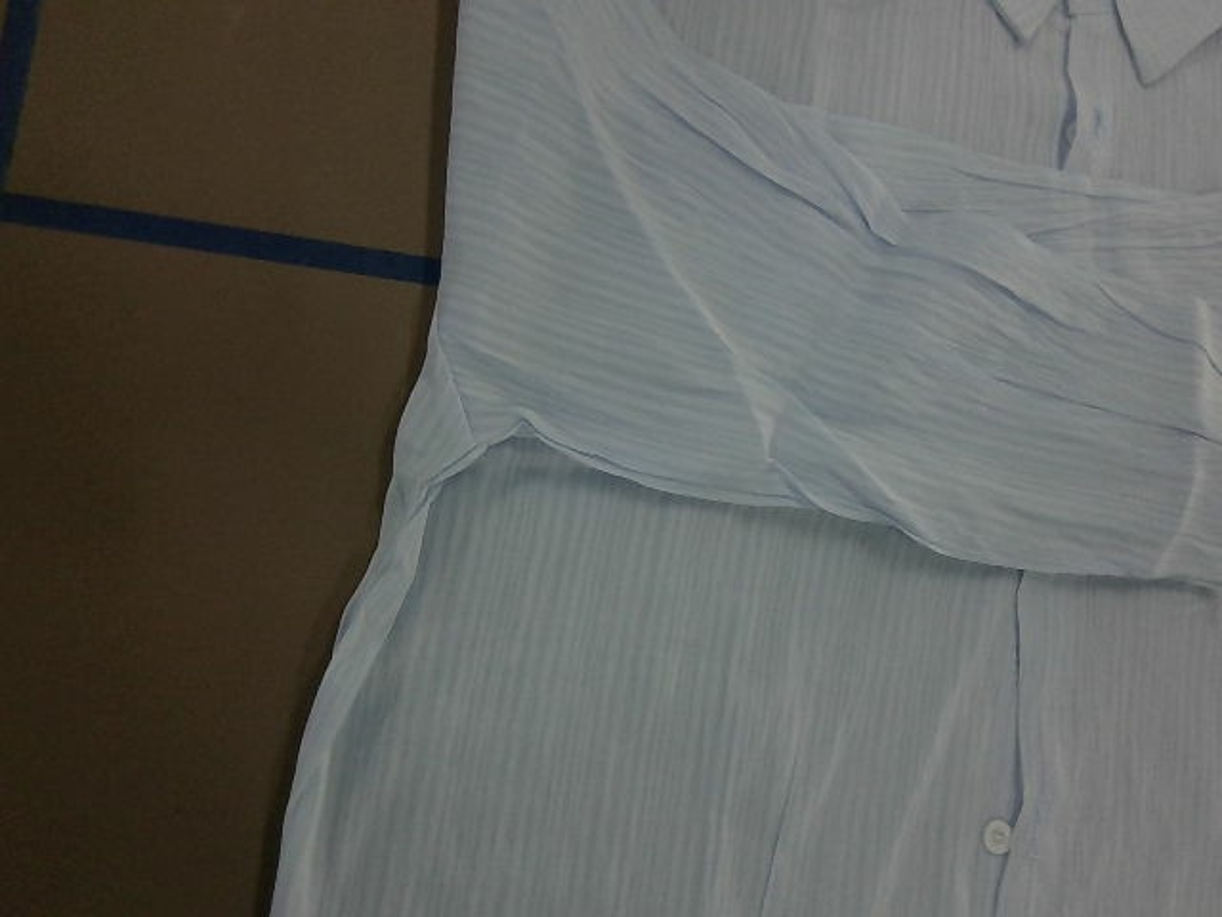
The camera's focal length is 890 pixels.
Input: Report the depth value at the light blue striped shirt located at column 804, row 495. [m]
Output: Approximately 0.327 m
